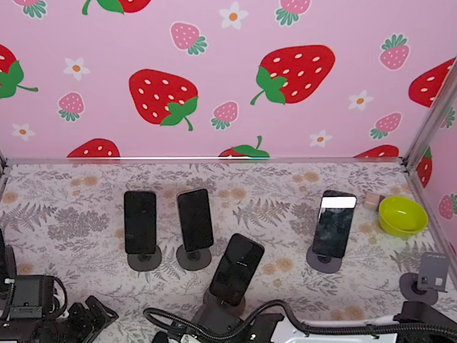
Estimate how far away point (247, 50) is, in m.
1.022
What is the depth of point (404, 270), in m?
1.013
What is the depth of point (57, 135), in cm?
120.0
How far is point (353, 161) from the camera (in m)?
1.257
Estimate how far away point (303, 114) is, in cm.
115.8
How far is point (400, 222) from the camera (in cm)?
108.4
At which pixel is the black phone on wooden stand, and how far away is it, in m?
(232, 277), 1.022 m
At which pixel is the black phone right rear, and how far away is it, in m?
(336, 212), 0.958 m
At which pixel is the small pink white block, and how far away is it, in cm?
(371, 199), 112.0 cm
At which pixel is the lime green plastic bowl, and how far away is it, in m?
(401, 216), 1.104 m
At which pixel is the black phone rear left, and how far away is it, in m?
(141, 212), 0.955 m
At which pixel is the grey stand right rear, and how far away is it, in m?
(325, 264), 1.022 m
